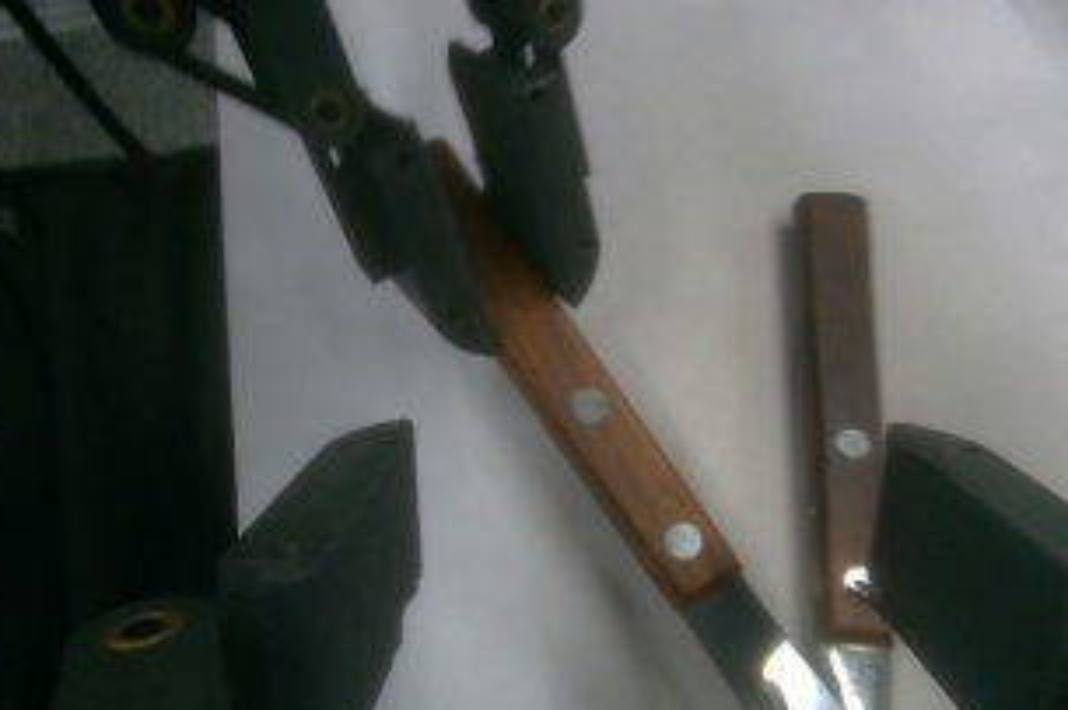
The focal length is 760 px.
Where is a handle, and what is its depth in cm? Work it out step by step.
Pixel: (569, 389)
Opposite edges: (526, 401), (592, 355)
Size in the image = sqrt((592 - 526)^2 + (401 - 355)^2) = 80 px
Real size ≈ 1.4 cm
Distance = focal length * real size / size in the image = 760 * 1.4 / 80 = 13.3 cm
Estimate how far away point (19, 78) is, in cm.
104.2
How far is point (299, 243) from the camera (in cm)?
17.3
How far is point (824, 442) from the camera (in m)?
0.146
